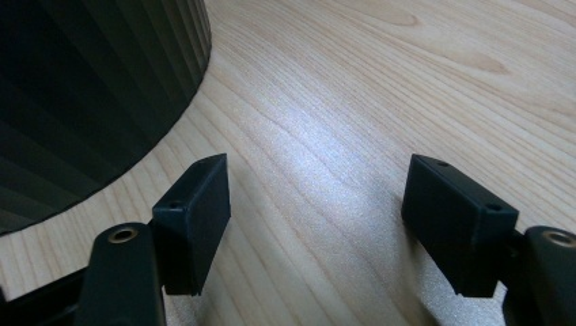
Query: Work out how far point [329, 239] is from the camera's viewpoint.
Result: About 103mm
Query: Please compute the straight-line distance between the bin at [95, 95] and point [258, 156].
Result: About 61mm
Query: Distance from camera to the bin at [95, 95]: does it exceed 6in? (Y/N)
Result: N
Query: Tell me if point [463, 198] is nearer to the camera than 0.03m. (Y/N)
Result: N
